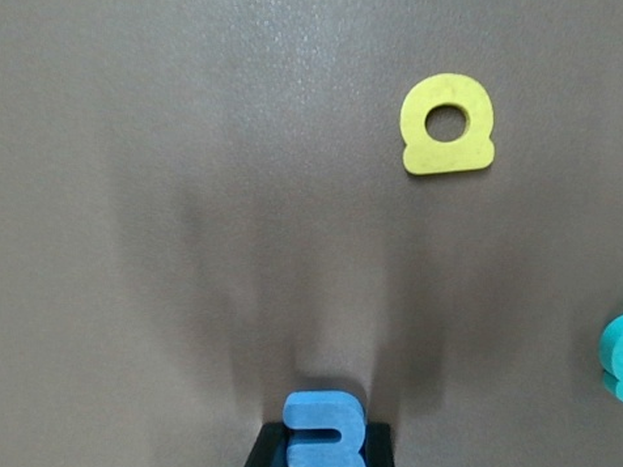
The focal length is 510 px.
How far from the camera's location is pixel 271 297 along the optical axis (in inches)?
5.84

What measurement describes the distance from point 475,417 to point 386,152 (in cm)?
8.4

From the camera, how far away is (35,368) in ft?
0.515

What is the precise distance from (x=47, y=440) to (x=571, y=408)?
16.1 centimetres

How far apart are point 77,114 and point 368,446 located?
123 mm

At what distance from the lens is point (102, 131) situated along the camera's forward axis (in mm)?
147

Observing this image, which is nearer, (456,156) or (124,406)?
(456,156)

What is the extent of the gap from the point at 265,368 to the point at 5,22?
11.7 cm

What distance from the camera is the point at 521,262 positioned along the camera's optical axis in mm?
141

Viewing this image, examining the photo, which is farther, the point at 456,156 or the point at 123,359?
the point at 123,359

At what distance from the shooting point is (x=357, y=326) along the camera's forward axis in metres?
0.147

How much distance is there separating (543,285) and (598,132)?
1.78 inches

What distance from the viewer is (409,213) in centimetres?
14.2

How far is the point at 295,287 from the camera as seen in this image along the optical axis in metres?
0.147

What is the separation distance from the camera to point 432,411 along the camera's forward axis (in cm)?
14.8

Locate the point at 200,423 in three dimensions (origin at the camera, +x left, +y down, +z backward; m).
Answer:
(0.034, 0.058, -0.155)

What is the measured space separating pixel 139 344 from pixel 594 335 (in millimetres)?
135

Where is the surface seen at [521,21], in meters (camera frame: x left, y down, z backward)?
(-0.056, -0.057, -0.133)

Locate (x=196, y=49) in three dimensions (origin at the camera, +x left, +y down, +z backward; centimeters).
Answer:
(3.0, -4.9, -14.2)

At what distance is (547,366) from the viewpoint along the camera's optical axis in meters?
0.144
